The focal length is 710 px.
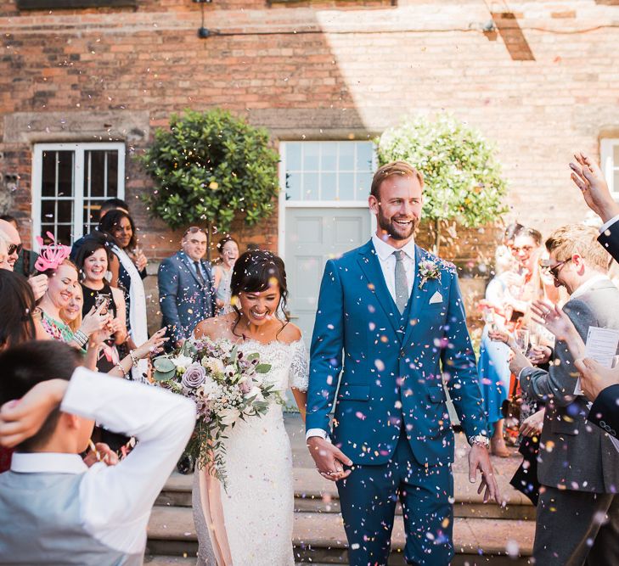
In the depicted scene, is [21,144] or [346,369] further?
[21,144]

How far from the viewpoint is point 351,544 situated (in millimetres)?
2824

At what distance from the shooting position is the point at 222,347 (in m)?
3.41

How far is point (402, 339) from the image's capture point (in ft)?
9.48

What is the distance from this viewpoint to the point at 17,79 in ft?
28.2

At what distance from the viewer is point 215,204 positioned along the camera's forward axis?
7398mm

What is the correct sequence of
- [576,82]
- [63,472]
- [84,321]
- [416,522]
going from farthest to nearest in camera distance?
[576,82] → [84,321] → [416,522] → [63,472]

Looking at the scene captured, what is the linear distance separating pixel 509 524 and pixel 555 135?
16.3 feet

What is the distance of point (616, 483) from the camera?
2.97 metres

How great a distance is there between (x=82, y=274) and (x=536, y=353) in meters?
2.92

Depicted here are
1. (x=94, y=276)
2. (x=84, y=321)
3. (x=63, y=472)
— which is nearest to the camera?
(x=63, y=472)

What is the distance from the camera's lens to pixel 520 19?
26.4 ft

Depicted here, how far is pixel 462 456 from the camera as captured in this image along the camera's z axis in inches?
226

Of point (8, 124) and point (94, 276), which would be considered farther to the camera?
point (8, 124)

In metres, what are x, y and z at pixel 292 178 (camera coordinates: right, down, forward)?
(-0.20, -1.25, 8.49)

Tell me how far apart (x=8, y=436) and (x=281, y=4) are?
7744mm

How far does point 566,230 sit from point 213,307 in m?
3.86

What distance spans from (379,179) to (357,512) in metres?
1.38

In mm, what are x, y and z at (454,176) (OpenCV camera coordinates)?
(1460, -1067, 7160)

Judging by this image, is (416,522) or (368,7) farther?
(368,7)

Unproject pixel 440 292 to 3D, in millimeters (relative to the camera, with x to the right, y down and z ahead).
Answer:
(549, 39, 2988)

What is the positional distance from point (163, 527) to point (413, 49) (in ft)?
19.6

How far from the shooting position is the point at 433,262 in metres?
3.04
